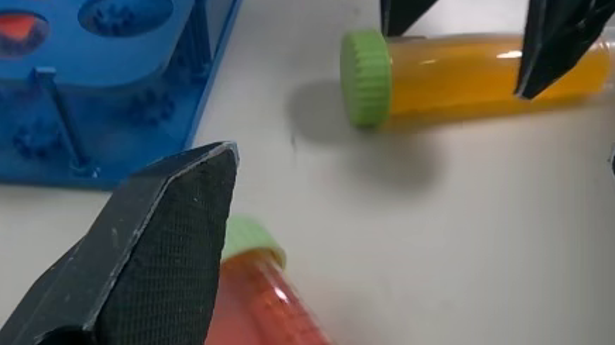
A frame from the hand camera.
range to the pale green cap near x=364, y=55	8 inches
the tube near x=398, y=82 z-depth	8 inches
